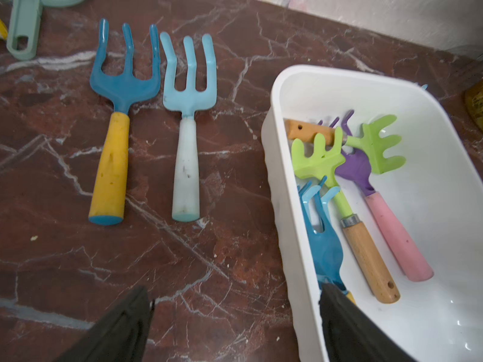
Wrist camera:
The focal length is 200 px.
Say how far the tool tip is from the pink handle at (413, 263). The fingertips are 9.7 in from the pink handle at (413, 263).
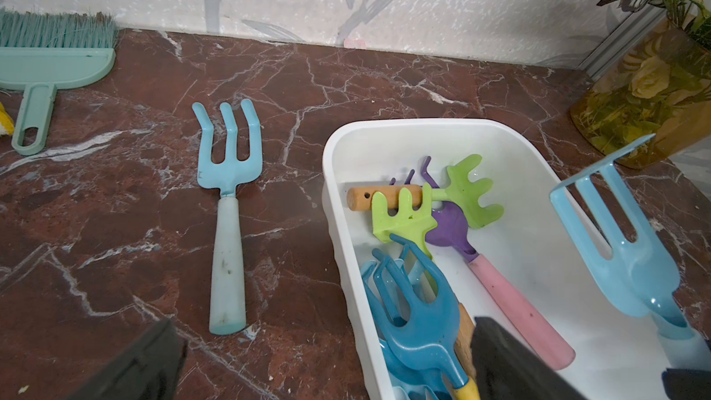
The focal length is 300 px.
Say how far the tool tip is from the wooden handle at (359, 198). The fingertips are 7.6 in from the wooden handle at (359, 198).
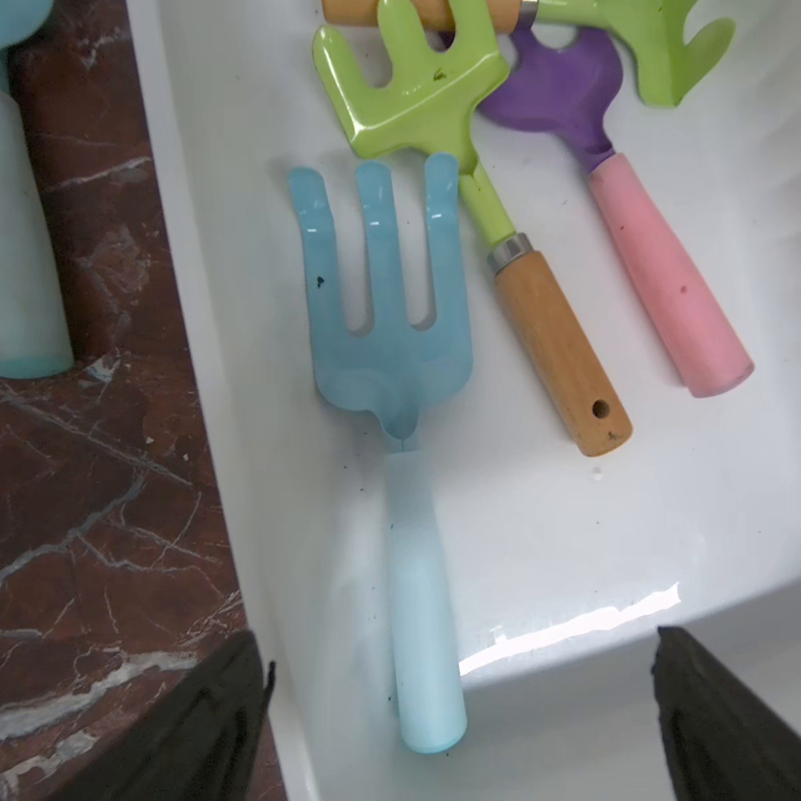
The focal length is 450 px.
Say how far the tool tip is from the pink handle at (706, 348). The fingertips are 5.8 in from the pink handle at (706, 348).
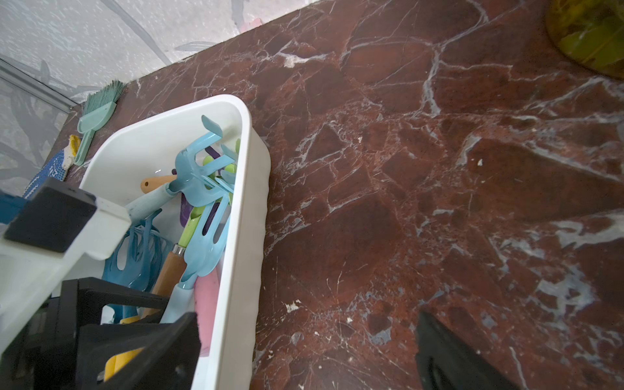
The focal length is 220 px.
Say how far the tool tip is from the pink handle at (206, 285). The fingertips are 6.1 in from the pink handle at (206, 285).
